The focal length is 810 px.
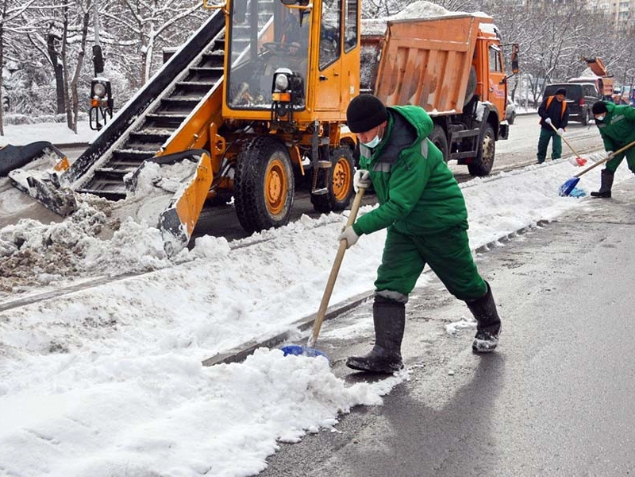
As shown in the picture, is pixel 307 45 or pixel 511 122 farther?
pixel 511 122

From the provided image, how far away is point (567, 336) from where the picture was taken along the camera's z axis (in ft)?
17.8

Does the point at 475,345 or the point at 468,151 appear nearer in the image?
the point at 475,345

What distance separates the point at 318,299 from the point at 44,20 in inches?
966

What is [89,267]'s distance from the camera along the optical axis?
662 centimetres

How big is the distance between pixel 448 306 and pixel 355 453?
2.70 metres

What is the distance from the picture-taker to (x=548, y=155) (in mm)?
19534

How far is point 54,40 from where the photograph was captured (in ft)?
96.3

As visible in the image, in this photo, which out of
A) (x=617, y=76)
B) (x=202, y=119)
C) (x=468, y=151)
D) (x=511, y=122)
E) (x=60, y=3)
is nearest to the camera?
(x=202, y=119)

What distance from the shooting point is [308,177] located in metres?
10.00

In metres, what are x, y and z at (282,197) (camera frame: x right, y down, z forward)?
(-0.38, -0.44, 8.82)

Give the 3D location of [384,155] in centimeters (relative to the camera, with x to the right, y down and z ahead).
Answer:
(38, -47, 456)

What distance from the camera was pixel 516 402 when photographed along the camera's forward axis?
429 centimetres

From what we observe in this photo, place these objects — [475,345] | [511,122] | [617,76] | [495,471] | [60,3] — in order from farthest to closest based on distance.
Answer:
[617,76] → [511,122] → [60,3] → [475,345] → [495,471]

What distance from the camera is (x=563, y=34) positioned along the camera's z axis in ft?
178

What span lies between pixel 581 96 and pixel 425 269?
2824 cm

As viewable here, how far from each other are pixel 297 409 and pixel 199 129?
5088mm

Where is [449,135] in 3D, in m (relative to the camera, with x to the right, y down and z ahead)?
(2.19, -1.71, 13.48)

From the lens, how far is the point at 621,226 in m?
9.74

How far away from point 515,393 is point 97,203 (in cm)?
466

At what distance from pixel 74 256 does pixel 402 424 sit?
374 cm

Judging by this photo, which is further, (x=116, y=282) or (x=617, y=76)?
(x=617, y=76)

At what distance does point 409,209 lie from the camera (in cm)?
443
